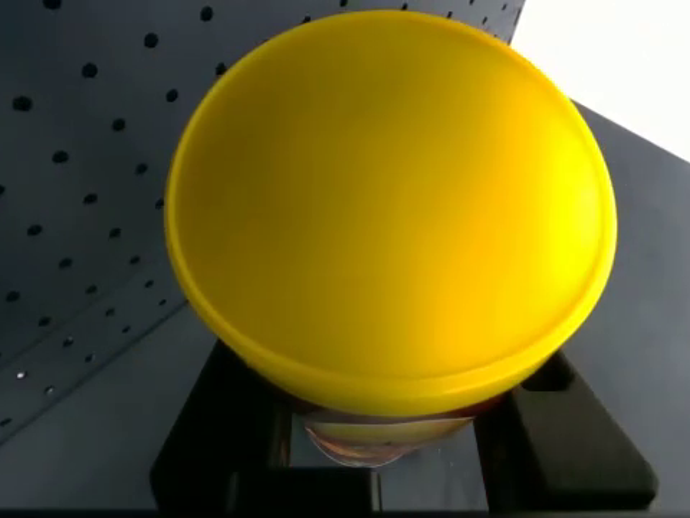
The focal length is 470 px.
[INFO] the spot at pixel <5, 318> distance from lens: 21.9 centimeters
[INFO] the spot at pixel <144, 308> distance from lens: 28.2 centimeters
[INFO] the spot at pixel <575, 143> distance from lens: 6.7 centimeters
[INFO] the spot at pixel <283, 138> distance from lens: 6.8 centimeters
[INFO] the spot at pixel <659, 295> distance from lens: 30.0 centimeters
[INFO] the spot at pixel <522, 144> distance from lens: 6.6 centimeters
